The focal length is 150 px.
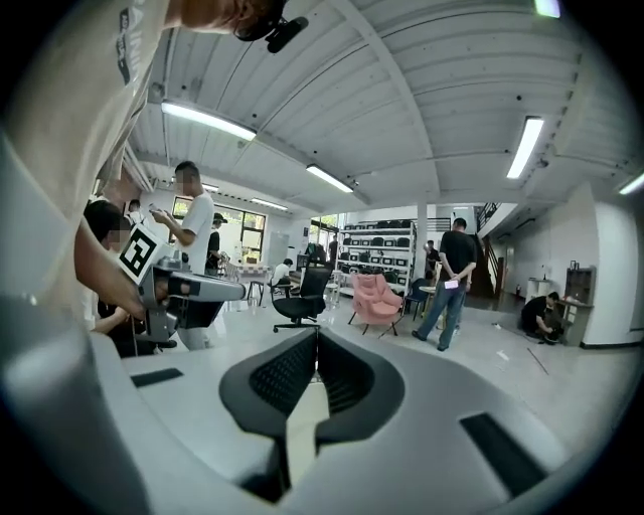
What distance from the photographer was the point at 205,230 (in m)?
0.962

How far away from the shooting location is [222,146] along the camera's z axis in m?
2.130

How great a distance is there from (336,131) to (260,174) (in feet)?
7.023

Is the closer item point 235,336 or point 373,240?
point 235,336

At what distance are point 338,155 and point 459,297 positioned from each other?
9.418ft

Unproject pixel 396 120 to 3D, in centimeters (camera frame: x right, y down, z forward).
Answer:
(98.2, -170.6, 144.1)

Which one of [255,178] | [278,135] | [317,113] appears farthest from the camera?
[255,178]

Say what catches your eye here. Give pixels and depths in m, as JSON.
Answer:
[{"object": "pink armchair", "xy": [377, 298], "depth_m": 2.344}]

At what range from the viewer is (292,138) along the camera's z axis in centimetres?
205.7

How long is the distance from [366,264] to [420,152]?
268.5 centimetres

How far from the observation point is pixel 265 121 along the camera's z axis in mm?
1668

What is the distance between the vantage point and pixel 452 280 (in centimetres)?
148.4

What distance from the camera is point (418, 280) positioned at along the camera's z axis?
117.14 inches

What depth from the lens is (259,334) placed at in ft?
5.920

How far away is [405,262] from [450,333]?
1.873 meters

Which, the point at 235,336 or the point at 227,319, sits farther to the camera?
the point at 227,319

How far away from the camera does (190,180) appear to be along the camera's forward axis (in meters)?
0.832

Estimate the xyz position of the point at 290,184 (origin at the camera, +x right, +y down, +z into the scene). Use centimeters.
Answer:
(-76.7, -178.2, 368.2)
